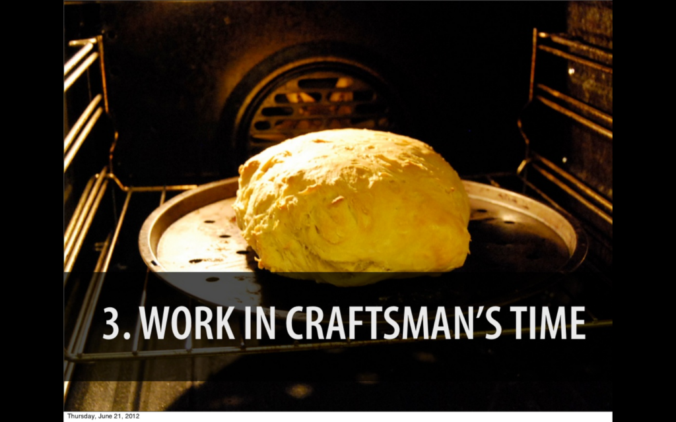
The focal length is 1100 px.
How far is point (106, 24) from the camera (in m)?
0.955
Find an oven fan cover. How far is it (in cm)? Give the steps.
Location: (316, 102)
Edges: (241, 115), (392, 90)
Span in the image = sqrt((392 - 241)^2 + (115 - 90)^2) = 153 px
Physical span: about 14.0 cm
Depth = focal length * physical span / span in the image = 1100 * 14.0 / 153 = 100.7 cm
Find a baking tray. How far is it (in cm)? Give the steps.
Location: (483, 279)
Edges: (142, 255), (585, 255)
Span in the image = 585 - 142 = 443 px
Physical span: about 35.0 cm
Depth = focal length * physical span / span in the image = 1100 * 35.0 / 443 = 86.9 cm
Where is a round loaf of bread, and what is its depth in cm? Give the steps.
Location: (353, 208)
Edges: (235, 202), (469, 216)
Span in the image = sqrt((469 - 235)^2 + (216 - 202)^2) = 234 px
Physical span: about 17.4 cm
Depth = focal length * physical span / span in the image = 1100 * 17.4 / 234 = 81.8 cm
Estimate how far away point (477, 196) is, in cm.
97.8
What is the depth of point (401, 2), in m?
0.978
